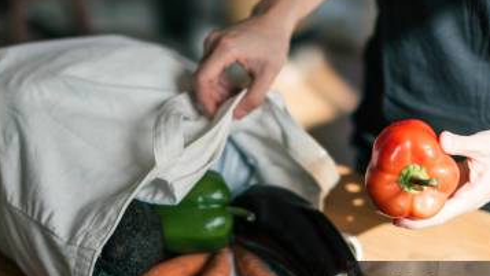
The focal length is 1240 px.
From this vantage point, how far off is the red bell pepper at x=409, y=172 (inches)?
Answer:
43 in
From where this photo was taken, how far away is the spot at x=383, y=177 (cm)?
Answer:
112 cm
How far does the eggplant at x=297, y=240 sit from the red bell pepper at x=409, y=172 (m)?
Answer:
0.14 m
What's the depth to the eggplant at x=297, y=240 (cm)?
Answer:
119 cm
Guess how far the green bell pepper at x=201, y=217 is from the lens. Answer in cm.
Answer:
119 cm
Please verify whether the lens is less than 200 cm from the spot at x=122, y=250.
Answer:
yep
